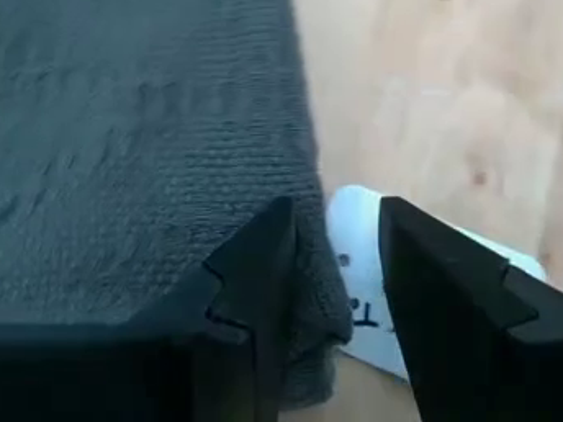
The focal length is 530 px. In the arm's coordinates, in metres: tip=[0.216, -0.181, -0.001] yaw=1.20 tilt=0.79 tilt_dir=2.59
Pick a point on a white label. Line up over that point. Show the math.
White label: pixel (362, 228)
Going straight down, the gripper lands at: (331, 237)
Offset right in the picture: about 0.007 m
Offset up in the picture: about 0.003 m
Picture right, in the arm's axes = (cos(yaw), sin(yaw)) = (cos(1.20), sin(1.20)) = (0.362, 0.932)
Picture up, in the arm's axes = (-sin(yaw), cos(yaw)) = (-0.932, 0.362)
Move = offset right * picture right + offset up * picture up = 0.007 * (0.362, 0.932) + 0.003 * (-0.932, 0.362) = (0.000, 0.008) m
Goal = tip + move = (0.216, -0.181) + (0.000, 0.008) = (0.216, -0.173) m
Distance to move = sqrt(0.000^2 + 0.008^2) = 0.008 m
Lined up already (within 0.02 m)? 0.008 < 0.02, so yes
